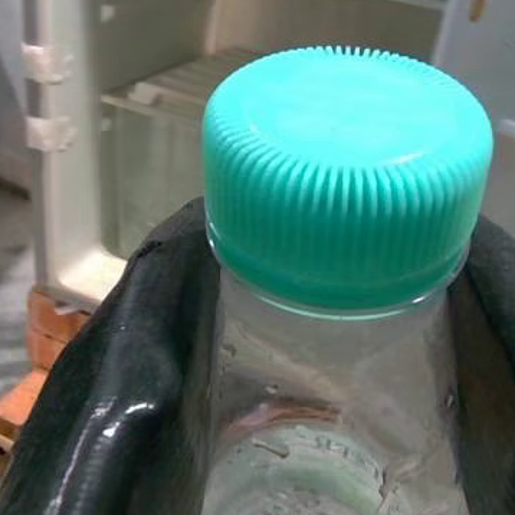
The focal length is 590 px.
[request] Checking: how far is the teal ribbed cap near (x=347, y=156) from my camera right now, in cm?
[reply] 6.1 cm.
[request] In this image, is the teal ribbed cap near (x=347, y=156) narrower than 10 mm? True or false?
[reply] False.
